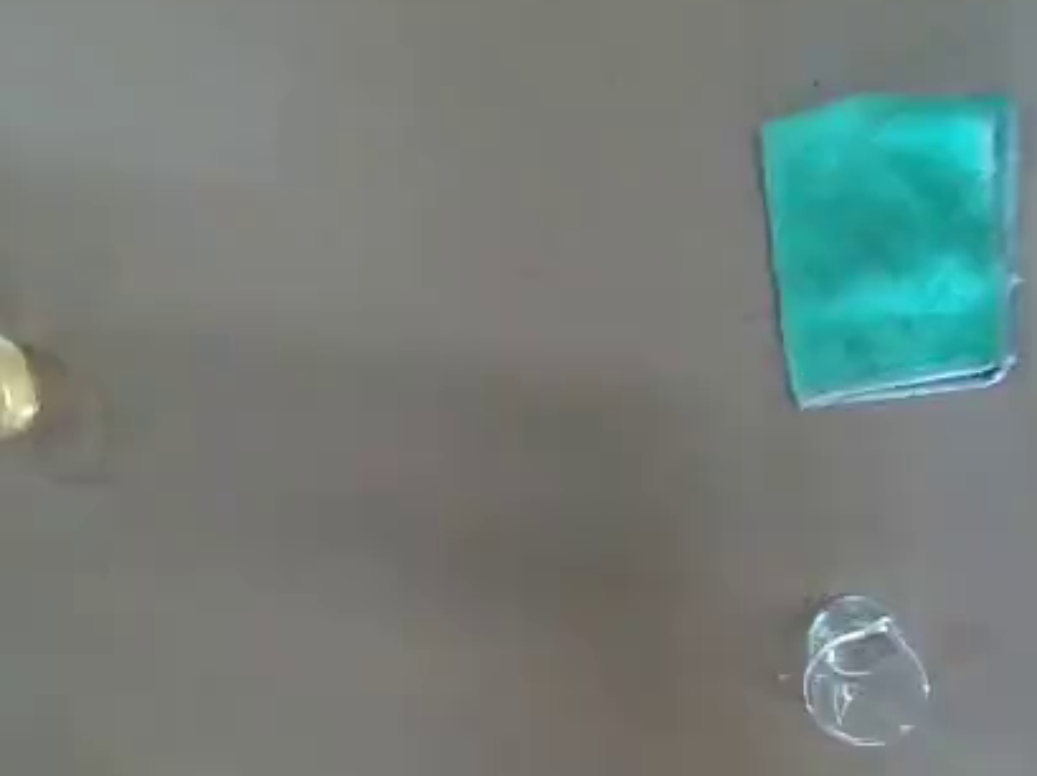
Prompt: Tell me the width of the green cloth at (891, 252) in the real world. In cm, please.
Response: 11.8

